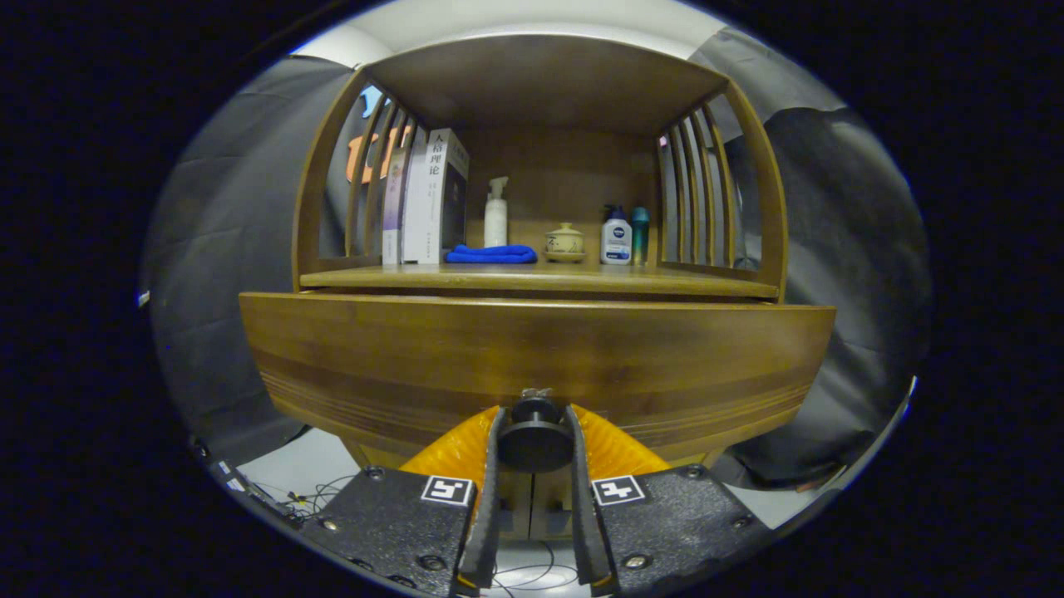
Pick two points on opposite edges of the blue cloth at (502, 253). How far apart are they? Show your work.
True span ≈ 13.8 cm
Edges: (447, 253), (535, 253)
Apparent span = 535 - 447 = 88 px
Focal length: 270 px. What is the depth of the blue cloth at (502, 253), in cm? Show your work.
Distance = focal length × true span / apparent span = 270 × 13.8 / 88 = 42.3 cm
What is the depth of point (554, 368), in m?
0.134
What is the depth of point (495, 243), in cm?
48.8
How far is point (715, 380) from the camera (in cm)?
13.9
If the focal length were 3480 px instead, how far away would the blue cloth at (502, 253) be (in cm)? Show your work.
Distance = focal length × true span / apparent span = 3480 × 13.8 / 88 = 545.7 cm
